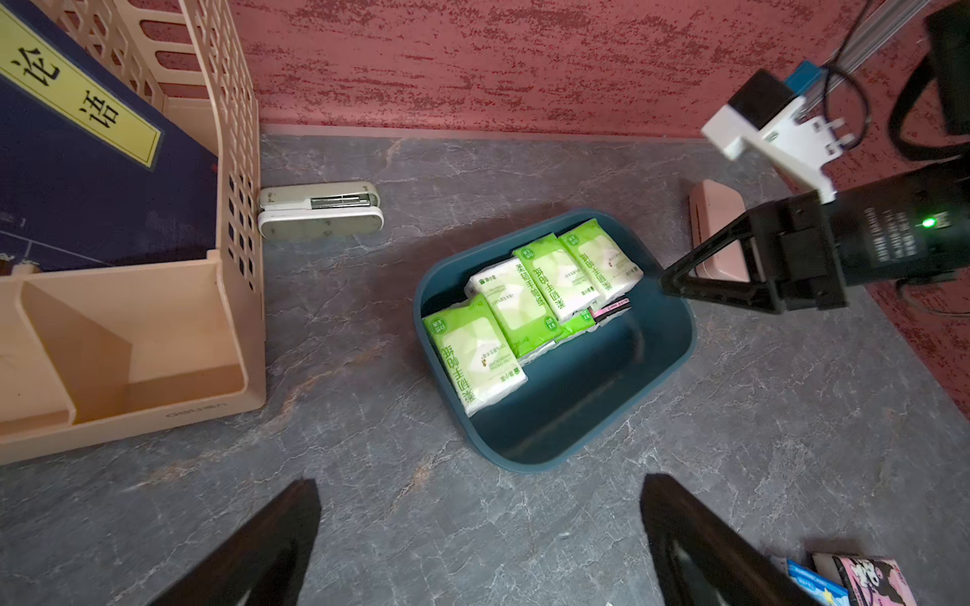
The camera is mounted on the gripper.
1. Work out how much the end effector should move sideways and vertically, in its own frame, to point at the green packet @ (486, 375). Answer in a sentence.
The gripper should go 0.2 in right and 2.6 in down.
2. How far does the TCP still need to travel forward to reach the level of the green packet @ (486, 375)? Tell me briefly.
5.2 in ahead.
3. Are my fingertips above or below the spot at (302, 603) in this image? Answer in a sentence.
In the image, the fingertips are above the spot at (302, 603).
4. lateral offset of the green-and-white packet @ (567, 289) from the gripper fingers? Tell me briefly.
Roughly 3.0 in right.
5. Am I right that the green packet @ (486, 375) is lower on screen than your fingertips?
No.
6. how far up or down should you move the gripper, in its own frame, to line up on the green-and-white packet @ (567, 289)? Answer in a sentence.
It's 1.5 in down in the gripper's frame.
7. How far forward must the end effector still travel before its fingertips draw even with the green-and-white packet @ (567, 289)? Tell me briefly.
Still 8.2 in.
